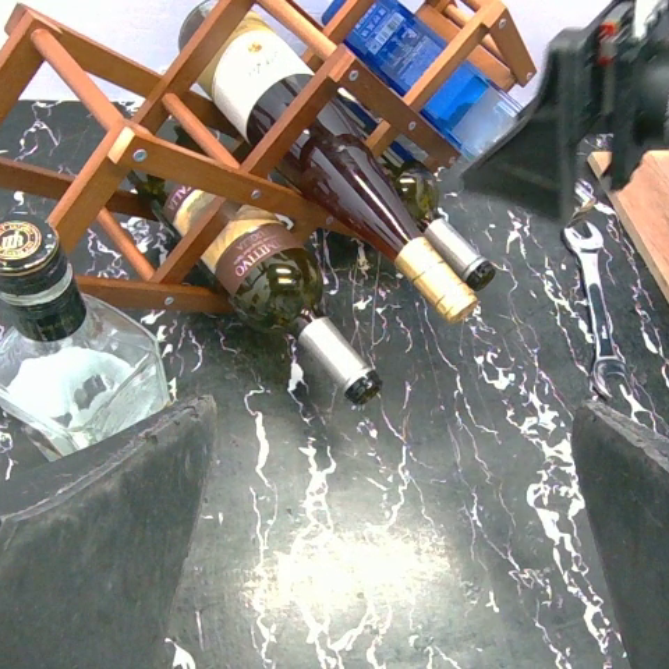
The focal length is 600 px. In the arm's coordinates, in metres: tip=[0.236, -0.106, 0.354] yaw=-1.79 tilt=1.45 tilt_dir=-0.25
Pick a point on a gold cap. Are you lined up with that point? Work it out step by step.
Gold cap: at (423, 265)
Spot straight below the gripper: (295, 616)
Offset right in the picture ≈ 0.061 m
Offset up in the picture ≈ 0.211 m
Picture right, in the arm's axes = (cos(yaw), sin(yaw)) = (cos(-1.79), sin(-1.79)) = (-0.217, -0.976)
Picture up, in the arm's axes = (-sin(yaw), cos(yaw)) = (0.976, -0.217)
Move = offset right × picture right + offset up × picture up = 0.061 × (-0.217, -0.976) + 0.211 × (0.976, -0.217) = (0.193, -0.105) m
New position = tip + move = (0.236, -0.106) + (0.193, -0.105) = (0.429, -0.211) m
Distance to move = √(0.193² + (-0.105)²) = 0.220 m
Lined up (within 0.02 m)? 0.220 ≥ 0.02, so no
